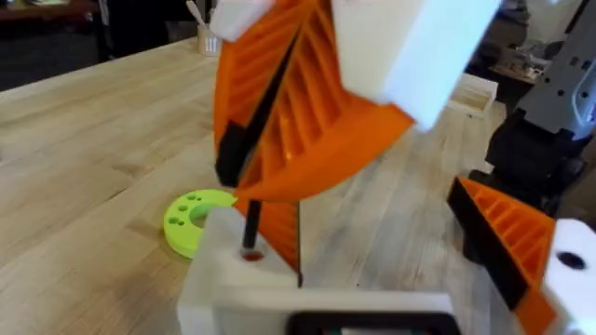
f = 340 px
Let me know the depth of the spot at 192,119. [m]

Approximately 0.547 m.

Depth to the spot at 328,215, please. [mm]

Approximately 418 mm.

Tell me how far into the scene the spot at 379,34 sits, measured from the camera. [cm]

Approximately 10.0 cm.

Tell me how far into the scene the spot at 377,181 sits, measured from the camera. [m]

Approximately 0.491 m.

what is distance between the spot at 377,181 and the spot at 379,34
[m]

Approximately 0.406 m.

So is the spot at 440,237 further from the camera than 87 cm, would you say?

No.

